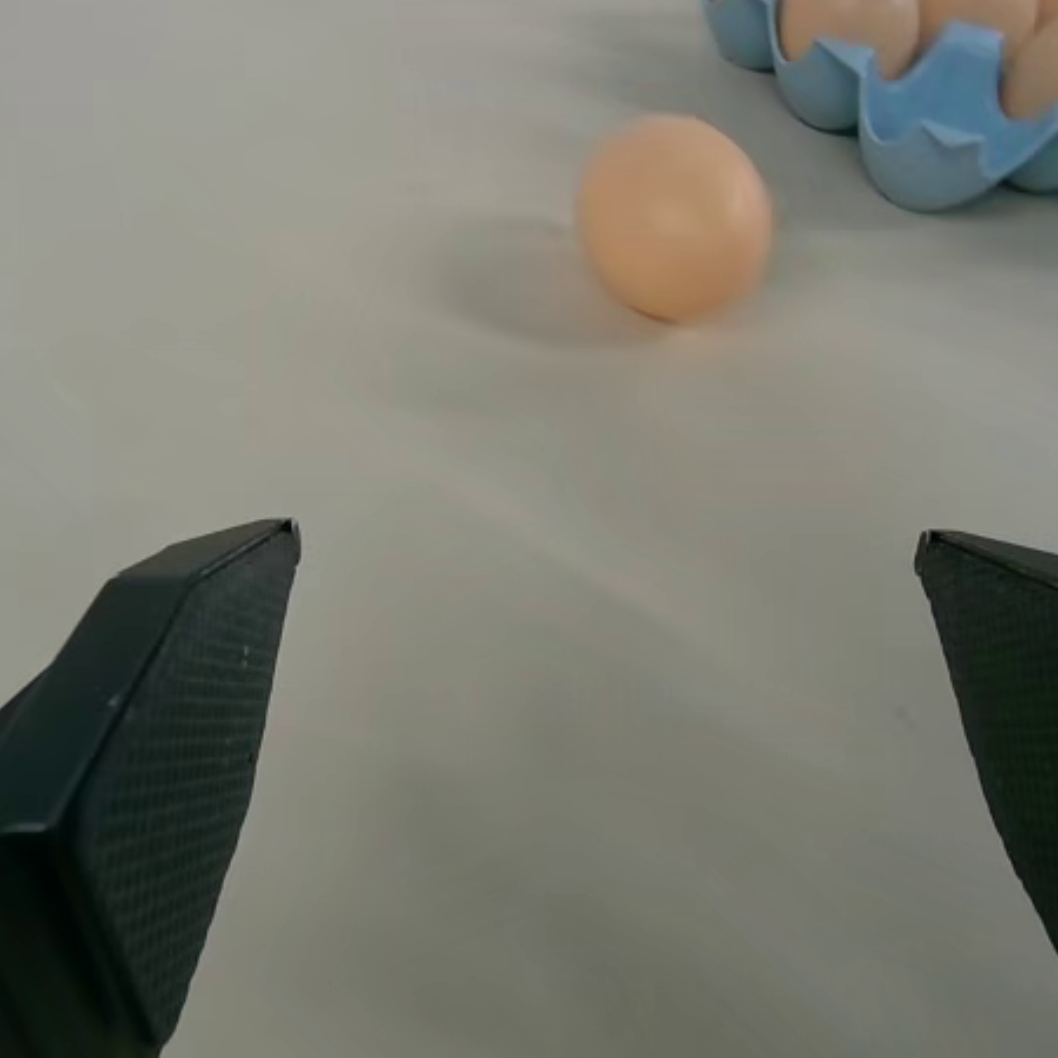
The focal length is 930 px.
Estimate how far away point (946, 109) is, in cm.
26.1
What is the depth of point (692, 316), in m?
0.195
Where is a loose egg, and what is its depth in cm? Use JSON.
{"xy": [675, 219], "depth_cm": 18.5}
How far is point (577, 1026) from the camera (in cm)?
9.2
